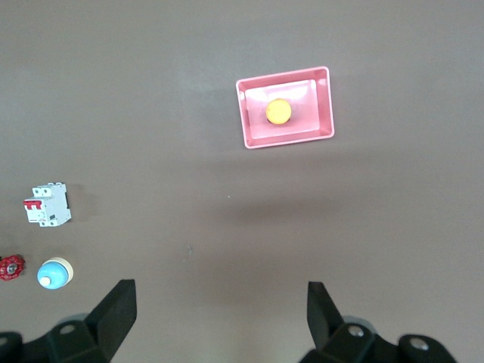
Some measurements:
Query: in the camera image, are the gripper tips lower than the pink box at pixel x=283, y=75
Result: Yep
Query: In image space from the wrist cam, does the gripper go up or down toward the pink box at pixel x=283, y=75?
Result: Up
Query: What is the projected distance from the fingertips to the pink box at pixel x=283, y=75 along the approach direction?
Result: 322 millimetres
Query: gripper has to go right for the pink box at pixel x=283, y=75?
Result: Yep
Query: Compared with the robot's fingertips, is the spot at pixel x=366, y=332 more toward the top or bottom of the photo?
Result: Bottom
